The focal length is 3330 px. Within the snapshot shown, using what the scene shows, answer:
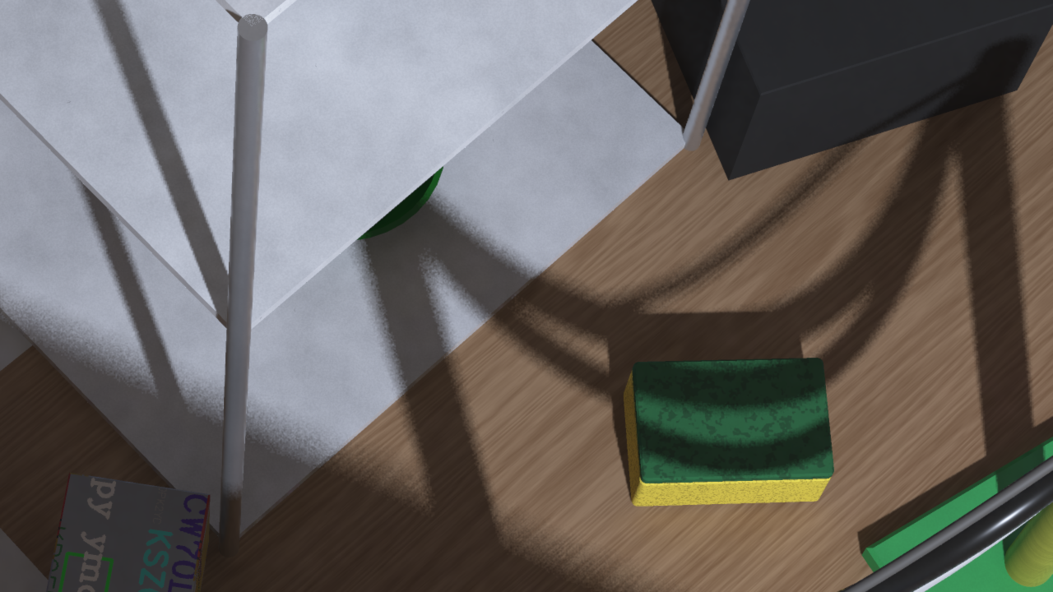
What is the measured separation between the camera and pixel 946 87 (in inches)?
63.18

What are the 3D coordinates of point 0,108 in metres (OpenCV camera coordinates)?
(-0.250, -0.089, 1.583)

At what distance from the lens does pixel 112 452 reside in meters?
1.531

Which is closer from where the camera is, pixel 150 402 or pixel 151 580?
pixel 151 580

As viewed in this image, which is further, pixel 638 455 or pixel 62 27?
pixel 638 455

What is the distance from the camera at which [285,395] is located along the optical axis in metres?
1.543

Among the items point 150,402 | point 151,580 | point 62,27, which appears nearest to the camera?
point 62,27

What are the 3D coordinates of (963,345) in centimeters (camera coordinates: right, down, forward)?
(20.9, 2.4, 159.2)

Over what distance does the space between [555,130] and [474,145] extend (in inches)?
1.60

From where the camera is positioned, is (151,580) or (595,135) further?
(595,135)

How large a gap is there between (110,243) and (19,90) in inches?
10.53

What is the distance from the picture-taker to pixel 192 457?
5.010 feet

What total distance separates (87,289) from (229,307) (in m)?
0.328

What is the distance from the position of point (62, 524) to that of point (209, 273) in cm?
20.9

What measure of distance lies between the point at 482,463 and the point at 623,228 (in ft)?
0.456

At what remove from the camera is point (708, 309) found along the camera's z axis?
1587mm

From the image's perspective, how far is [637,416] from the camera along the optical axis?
152.1 centimetres

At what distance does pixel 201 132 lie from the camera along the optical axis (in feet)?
4.272

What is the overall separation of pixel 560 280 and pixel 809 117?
5.57 inches

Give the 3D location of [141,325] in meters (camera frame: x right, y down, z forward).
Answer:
(-0.179, 0.014, 1.549)

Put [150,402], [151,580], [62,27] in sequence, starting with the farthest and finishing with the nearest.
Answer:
[150,402], [151,580], [62,27]

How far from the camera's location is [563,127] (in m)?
1.608

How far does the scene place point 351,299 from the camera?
1564 millimetres
